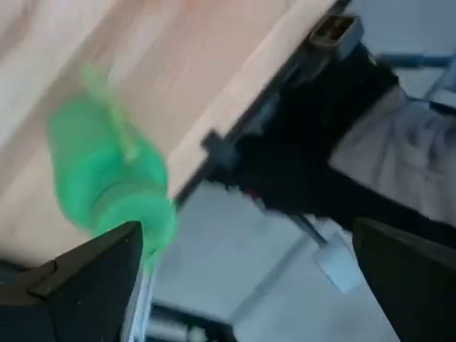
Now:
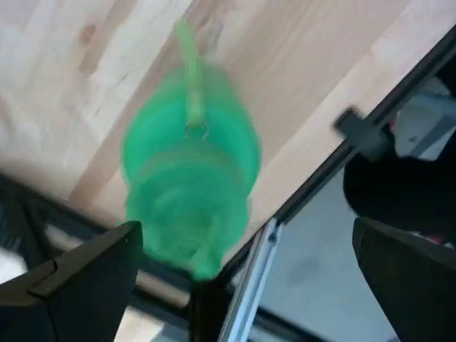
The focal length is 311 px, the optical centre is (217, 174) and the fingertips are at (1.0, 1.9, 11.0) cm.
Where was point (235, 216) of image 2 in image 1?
[169, 223]
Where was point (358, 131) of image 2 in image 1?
[219, 148]
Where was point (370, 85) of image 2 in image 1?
[224, 113]
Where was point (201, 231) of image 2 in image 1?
[153, 235]
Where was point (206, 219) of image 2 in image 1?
[154, 227]
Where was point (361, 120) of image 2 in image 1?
[221, 140]
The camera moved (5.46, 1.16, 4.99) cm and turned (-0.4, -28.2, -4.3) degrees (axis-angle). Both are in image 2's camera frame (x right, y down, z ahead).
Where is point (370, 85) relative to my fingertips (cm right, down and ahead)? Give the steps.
Match in image 1: (224, 113)
Lens distortion: small
Corrected for the turn = (224, 113) rotated by (0.4, 28.2, 4.3) degrees = (399, 108)
Shift in x = 399 - 370 = 29 px
Pixels from centre = 399 - 217 = 182 px
Depth = (focal length × move right - pixels from centre × move ahead) / shift = (311 × 5.46 - 182 × 4.99) / 29 = (1698.06 - 908.18) / 29 = 789.88 / 29 = 27.2 cm
Right of the camera ≈ 13.6 cm
Down from the camera ≈ -7.9 cm
Offset = (right, down, depth) - fingertips = (13.6, -7.9, 27.2) - (1.0, 1.9, 11.0) = (12.6, -9.8, 16.2) cm
Would closing now pinch that exact spot? no
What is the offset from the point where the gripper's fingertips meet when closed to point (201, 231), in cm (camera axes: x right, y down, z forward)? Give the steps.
Match in image 1: (153, 235)
Lens distortion: small
Corrected for the turn = (153, 235) rotated by (0.4, 28.2, 4.3) degrees = (305, 235)
Shift in x = 305 - 201 = 104 px
Pixels from centre = 305 - 217 = 88 px
Depth = (focal length × move right - pixels from centre × move ahead) / shift = (311 × 5.46 - 88 × 4.99) / 104 = (1698.06 - 439.12) / 104 = 1258.94 / 104 = 12.1 cm
Right of the camera = (x - centre x) × depth / focal length = (201 - 217) × 12.1 / 311 = -0.6 cm
Down from the camera = (y - centre y) × depth / focal length = (231 - 174) × 12.1 / 311 = 2.2 cm
Offset = (right, down, depth) - fingertips = (-0.6, 2.2, 12.1) - (1.0, 1.9, 11.0) = (-1.6, 0.3, 1.1) cm
Would closing now pinch that exact spot? maybe
